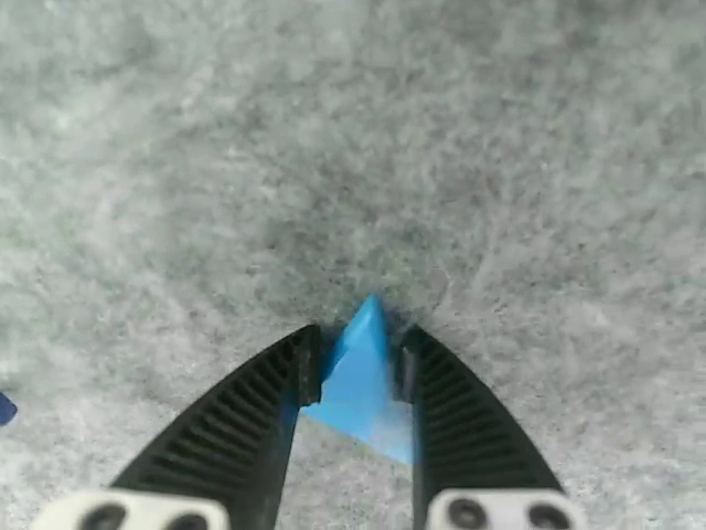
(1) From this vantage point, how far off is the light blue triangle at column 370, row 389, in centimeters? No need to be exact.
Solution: 11 cm
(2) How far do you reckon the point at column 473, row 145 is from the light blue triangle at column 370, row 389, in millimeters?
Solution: 57 mm
